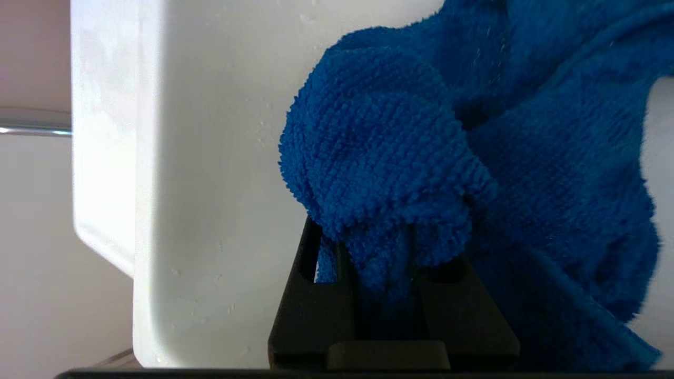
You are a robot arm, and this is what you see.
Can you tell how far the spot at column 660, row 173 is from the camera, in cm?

13.7 cm.

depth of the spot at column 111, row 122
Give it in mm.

283 mm.

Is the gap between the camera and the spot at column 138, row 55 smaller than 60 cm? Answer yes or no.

Yes.

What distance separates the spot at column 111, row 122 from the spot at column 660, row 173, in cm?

35.6 cm.

